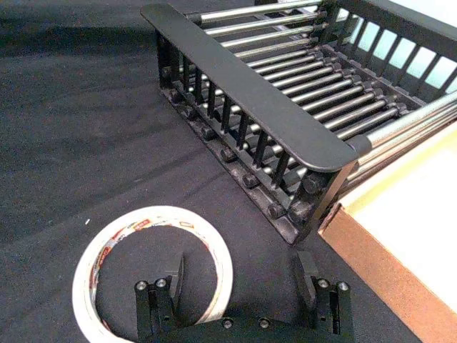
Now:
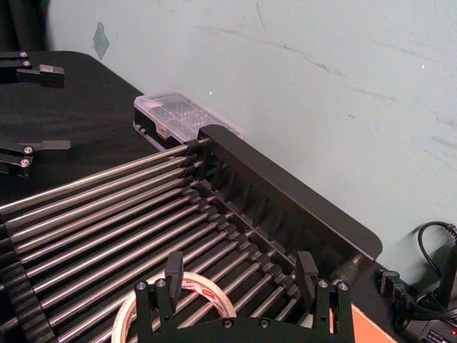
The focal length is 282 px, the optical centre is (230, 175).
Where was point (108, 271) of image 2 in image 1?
hidden
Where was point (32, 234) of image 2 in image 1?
hidden
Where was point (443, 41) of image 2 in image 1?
out of view
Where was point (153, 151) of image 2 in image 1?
[273, 30]
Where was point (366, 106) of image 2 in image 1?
out of view
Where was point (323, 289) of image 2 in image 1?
on the gripper
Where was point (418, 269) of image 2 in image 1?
out of view
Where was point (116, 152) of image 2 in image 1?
hidden
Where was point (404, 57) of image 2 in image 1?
out of view
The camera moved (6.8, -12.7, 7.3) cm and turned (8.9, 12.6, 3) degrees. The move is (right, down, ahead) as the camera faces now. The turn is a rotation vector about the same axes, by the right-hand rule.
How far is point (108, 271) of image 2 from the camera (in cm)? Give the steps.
Match in image 1: hidden, so can't triangulate
Estimated depth ≈ 24.3 cm
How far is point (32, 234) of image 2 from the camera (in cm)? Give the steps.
Match in image 1: hidden, so can't triangulate
Estimated depth ≈ 22.5 cm
